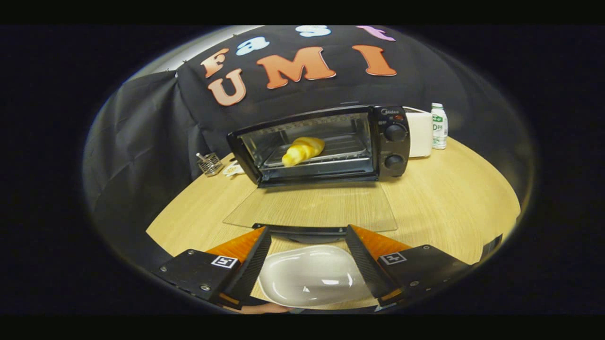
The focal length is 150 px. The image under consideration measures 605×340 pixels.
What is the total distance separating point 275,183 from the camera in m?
0.368

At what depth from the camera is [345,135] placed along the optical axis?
16.61 inches

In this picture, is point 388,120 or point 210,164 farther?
point 210,164

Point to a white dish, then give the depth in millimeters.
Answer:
(309, 276), 163 millimeters

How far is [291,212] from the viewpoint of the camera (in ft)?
0.991

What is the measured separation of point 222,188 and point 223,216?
0.614ft

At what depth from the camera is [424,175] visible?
289 mm

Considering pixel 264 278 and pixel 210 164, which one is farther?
pixel 210 164

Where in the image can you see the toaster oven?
(326,144)

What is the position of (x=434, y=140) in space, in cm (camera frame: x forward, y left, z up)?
(35.1, -40.4, 13.0)

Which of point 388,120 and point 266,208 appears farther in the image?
point 266,208

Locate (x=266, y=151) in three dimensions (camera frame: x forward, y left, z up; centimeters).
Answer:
(41.1, 11.0, 7.7)

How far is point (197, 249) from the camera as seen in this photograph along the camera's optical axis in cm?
24.7

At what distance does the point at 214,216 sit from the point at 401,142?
0.473 m

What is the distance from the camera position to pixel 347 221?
245 millimetres

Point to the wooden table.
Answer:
[449,198]

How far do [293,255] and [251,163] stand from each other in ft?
0.844

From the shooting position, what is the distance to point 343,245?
0.203 metres

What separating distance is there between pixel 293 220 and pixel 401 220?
19.4cm

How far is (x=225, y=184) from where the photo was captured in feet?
1.711
